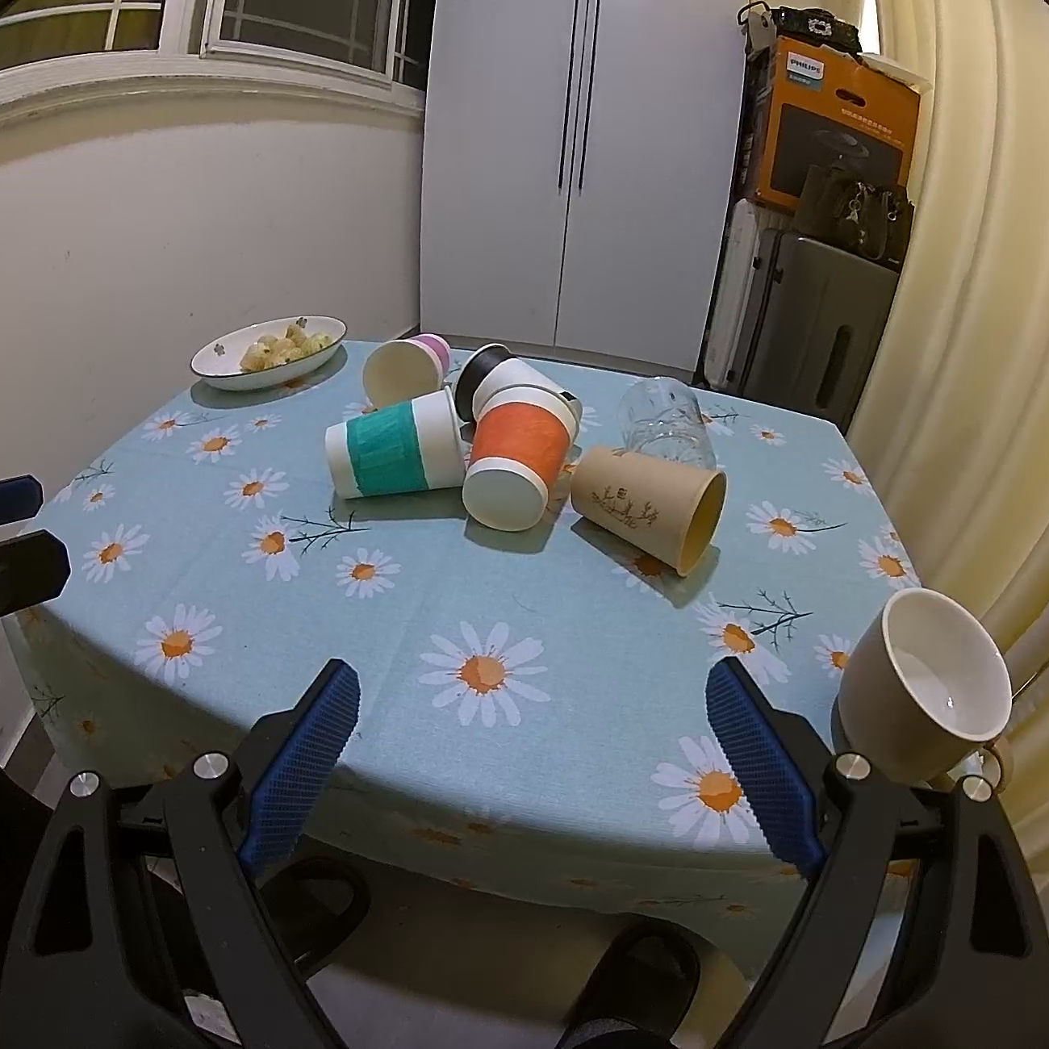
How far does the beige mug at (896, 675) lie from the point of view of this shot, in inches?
It's 6.8 in away.
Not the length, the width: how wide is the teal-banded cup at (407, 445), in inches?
Somewhere near 2.4 in.
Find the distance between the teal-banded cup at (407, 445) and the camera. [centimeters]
31.6 cm from the camera.
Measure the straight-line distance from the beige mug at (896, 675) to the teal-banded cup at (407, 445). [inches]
Around 12.2 in, point to point.
